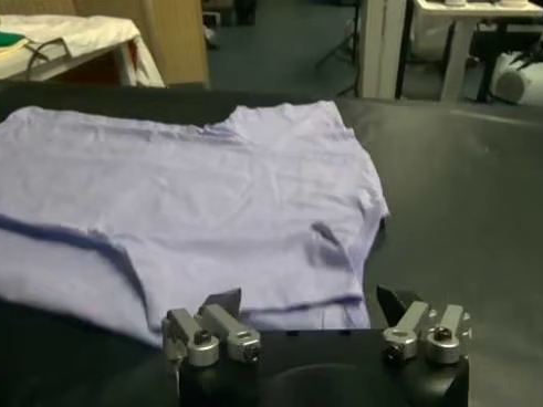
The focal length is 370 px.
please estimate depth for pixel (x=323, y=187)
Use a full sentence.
Pixel (x=323, y=187) is at a depth of 0.387 m.
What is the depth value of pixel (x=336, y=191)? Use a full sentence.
Along the camera's viewing axis, pixel (x=336, y=191) is 0.378 m out.
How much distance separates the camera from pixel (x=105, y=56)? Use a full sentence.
The distance between the camera and pixel (x=105, y=56) comes out to 1.261 m.
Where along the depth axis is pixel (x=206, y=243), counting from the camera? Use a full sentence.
Pixel (x=206, y=243) lies at roughly 0.329 m from the camera.
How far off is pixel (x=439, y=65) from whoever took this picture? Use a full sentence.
The depth at pixel (x=439, y=65) is 3.063 m.
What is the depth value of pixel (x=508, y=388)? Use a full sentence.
The estimated depth of pixel (x=508, y=388) from the camera is 0.215 m.
